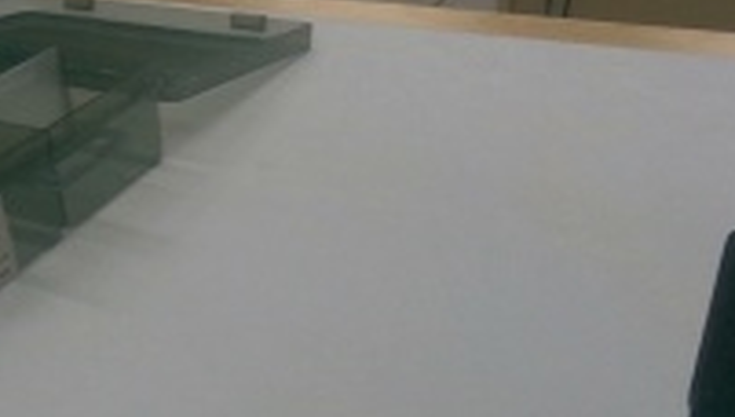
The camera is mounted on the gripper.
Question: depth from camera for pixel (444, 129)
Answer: 342 millimeters

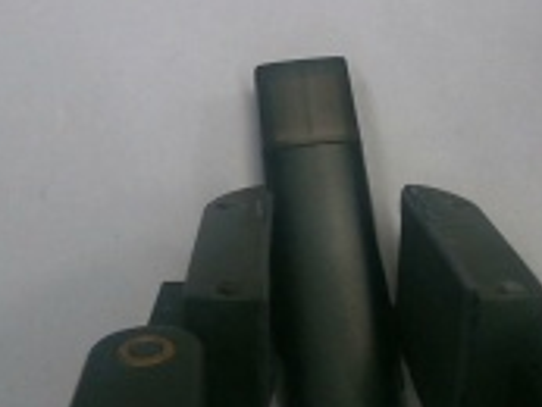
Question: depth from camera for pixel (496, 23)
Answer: 125 millimeters

